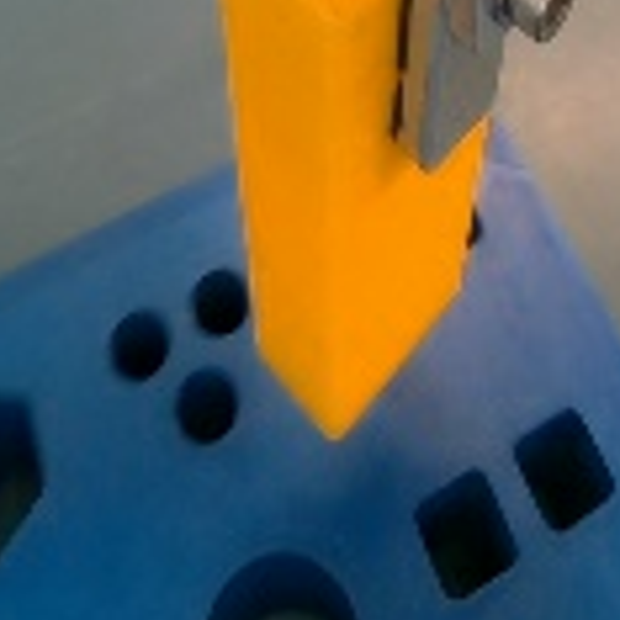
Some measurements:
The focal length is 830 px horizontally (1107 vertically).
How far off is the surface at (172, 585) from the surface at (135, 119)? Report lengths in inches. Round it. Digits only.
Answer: 7
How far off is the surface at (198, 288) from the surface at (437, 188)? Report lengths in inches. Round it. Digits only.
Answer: 4
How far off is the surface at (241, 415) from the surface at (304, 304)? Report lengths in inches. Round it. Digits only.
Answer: 3
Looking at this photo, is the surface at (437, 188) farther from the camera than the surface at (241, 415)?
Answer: Nope.
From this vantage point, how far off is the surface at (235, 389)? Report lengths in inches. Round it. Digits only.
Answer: 10
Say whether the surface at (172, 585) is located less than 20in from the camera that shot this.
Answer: Yep.
